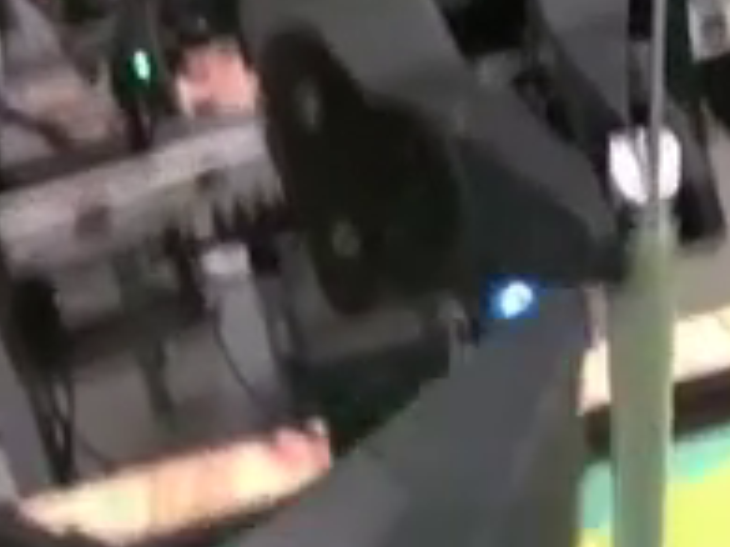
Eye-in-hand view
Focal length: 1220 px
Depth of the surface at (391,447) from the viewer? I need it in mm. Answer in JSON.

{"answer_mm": 75}

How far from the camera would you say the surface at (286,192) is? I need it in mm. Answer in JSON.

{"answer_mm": 215}

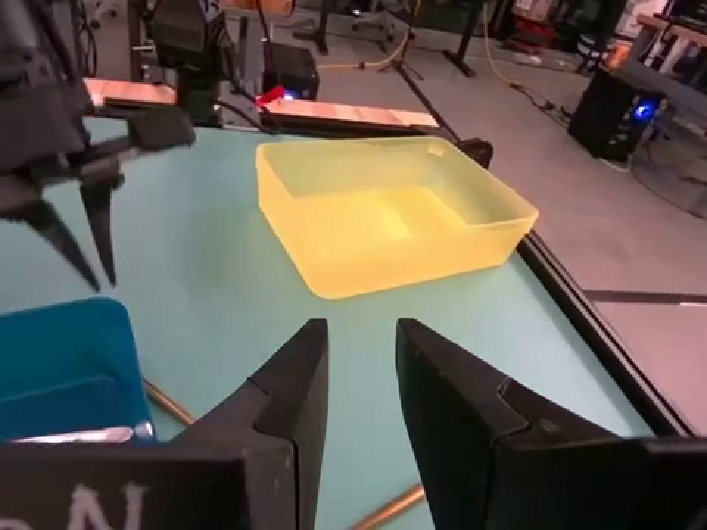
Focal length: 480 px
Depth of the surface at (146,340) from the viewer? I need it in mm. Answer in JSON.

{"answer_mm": 352}

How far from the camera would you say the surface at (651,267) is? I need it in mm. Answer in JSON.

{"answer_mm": 2304}

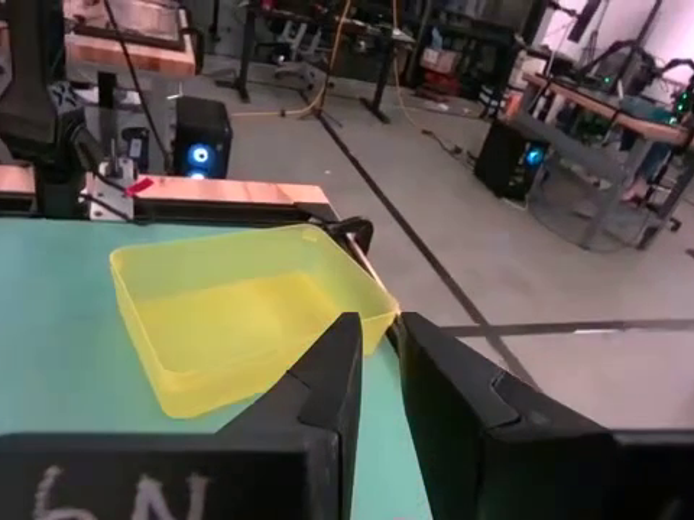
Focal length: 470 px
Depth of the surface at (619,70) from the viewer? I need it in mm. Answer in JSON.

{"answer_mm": 3476}

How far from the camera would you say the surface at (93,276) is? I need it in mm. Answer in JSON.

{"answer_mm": 521}

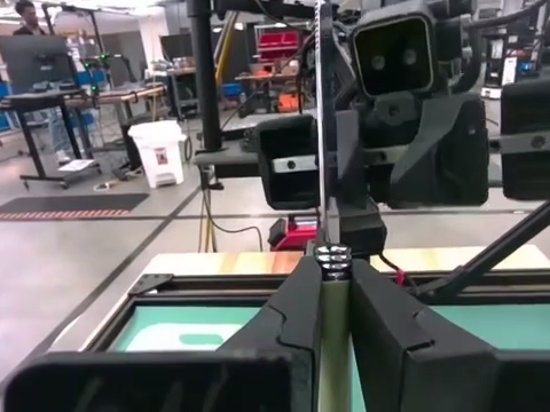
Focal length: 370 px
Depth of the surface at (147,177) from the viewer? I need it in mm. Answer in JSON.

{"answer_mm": 3775}

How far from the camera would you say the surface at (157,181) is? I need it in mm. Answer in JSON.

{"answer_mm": 3781}

